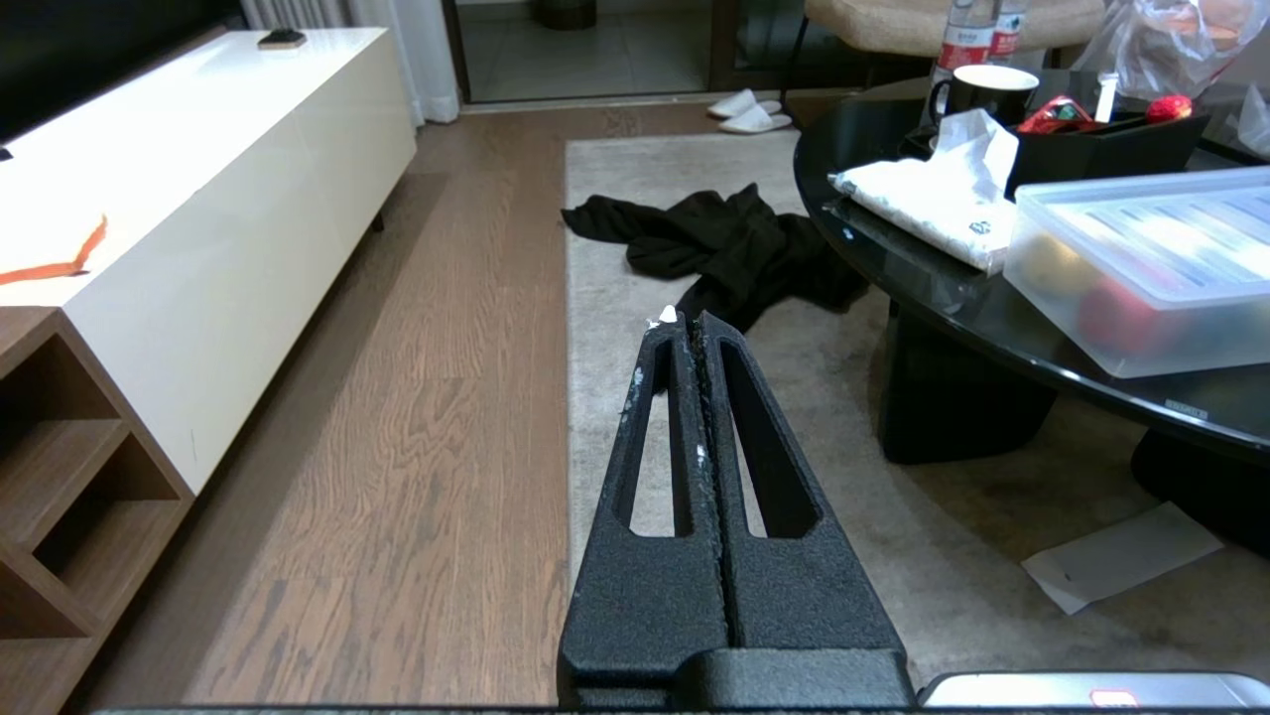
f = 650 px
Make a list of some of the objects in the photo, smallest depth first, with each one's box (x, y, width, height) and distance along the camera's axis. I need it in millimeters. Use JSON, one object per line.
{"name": "clear plastic box", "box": [1004, 167, 266, 211], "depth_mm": 471}
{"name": "white tissue pack", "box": [829, 109, 190, 165], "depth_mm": 637}
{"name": "black mug", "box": [928, 65, 112, 61], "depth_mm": 711}
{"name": "white paper sheet", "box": [1022, 502, 200, 113], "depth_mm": 838}
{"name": "white tv cabinet", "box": [0, 29, 415, 684], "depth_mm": 876}
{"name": "black cloth", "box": [562, 184, 304, 148], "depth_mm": 1292}
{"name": "white slipper", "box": [719, 105, 74, 29], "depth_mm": 2104}
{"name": "white slipper", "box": [707, 89, 74, 30], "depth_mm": 2208}

